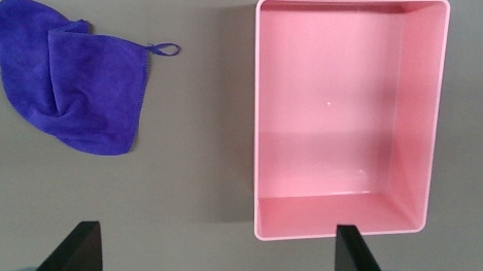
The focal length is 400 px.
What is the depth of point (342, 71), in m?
0.590
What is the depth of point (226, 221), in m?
0.629
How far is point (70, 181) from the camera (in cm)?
59.5
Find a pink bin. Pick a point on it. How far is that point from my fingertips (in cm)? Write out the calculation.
Where the fingertips would meet: pixel (222, 232), depth ~ 16.4 cm
Pink bin: pixel (350, 67), depth ~ 59.0 cm
Forward = object depth - fingertip depth = 59.0 - 16.4 = 42.6 cm
Right of the fingertips ~ 16.2 cm
Down from the fingertips ~ -8.9 cm
Distance = sqrt(forward**2 + right**2 + down**2) = sqrt(42.6**2 + 16.2**2 + (-8.9)**2) = 46.4 cm
